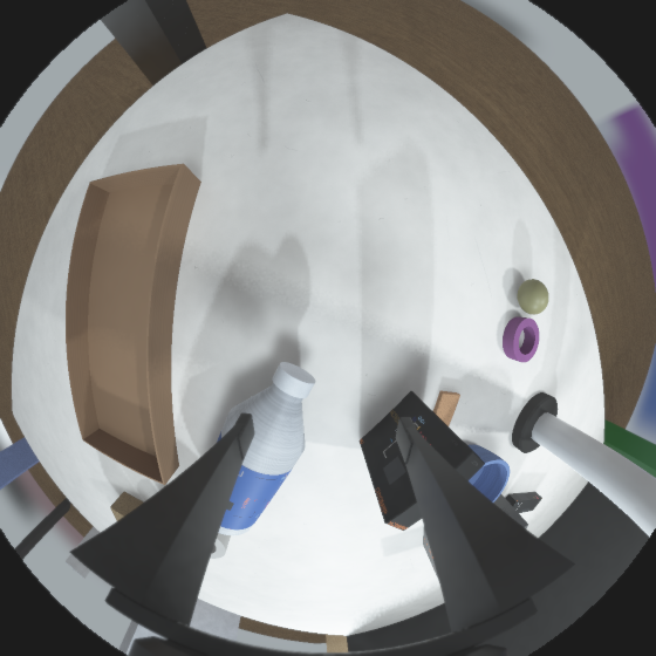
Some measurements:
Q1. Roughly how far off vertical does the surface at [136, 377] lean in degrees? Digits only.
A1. 90

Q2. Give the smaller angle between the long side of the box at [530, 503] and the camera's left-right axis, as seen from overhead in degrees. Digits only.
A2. 23

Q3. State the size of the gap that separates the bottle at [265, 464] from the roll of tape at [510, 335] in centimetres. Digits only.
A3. 20.8

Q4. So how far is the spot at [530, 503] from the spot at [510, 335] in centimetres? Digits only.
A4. 35.7

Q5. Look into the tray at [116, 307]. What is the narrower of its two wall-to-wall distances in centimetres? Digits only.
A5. 14.2

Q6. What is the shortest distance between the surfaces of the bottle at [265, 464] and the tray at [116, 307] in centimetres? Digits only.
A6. 3.9

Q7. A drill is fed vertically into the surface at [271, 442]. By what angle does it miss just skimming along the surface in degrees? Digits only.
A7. 59

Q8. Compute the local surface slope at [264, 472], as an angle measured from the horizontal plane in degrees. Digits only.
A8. 18

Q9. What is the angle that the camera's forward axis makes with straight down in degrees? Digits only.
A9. 7

